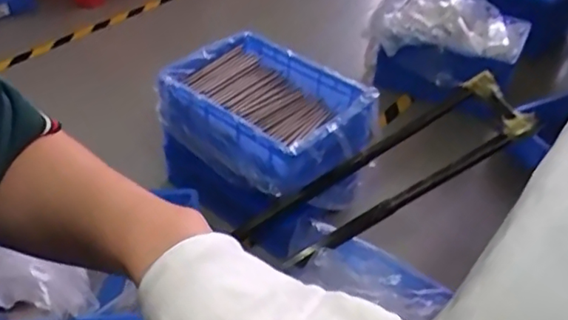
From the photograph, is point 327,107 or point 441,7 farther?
point 441,7

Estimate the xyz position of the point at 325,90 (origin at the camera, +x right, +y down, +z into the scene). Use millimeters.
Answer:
(91, -154, 1278)

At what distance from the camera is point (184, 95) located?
1.19 m

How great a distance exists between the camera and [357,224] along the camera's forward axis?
1.05m

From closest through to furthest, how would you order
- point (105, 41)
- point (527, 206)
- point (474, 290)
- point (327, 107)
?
point (474, 290) < point (527, 206) < point (327, 107) < point (105, 41)

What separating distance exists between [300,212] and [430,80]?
650 mm

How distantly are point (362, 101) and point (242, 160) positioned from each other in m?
0.28

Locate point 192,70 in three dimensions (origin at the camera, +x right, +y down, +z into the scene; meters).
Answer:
(-0.198, -0.195, 1.243)

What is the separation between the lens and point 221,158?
1178mm

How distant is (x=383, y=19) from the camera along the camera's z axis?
5.231ft

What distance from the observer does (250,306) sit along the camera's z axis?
0.27 meters

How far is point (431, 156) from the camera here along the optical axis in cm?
155.9

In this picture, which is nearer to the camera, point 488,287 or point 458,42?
point 488,287

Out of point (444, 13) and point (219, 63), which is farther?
point (444, 13)

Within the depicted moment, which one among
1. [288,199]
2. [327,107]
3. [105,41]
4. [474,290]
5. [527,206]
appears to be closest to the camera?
[474,290]

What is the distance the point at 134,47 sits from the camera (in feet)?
6.33

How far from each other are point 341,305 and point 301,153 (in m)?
0.82

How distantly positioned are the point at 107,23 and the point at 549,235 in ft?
5.80

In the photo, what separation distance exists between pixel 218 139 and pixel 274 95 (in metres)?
0.20

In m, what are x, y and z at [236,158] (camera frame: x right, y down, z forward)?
(-0.097, -0.004, 1.164)

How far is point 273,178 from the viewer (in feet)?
3.71

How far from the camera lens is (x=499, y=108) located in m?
0.96
